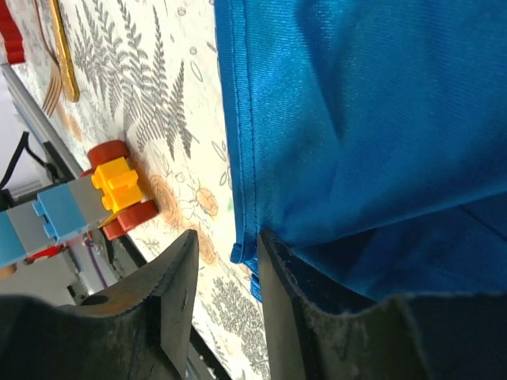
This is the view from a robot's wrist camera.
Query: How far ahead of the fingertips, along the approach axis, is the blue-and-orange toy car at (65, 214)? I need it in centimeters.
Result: 5.1 cm.
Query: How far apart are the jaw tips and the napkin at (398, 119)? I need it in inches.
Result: 3.3 in.
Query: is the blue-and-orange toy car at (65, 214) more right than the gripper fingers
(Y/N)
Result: N.
